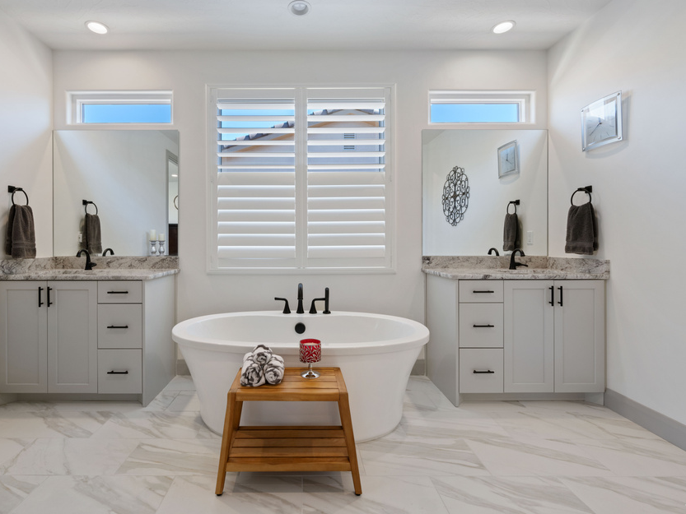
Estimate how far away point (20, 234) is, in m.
2.654
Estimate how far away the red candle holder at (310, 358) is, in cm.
197.3
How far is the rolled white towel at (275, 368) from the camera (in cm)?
182.0
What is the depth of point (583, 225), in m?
2.633
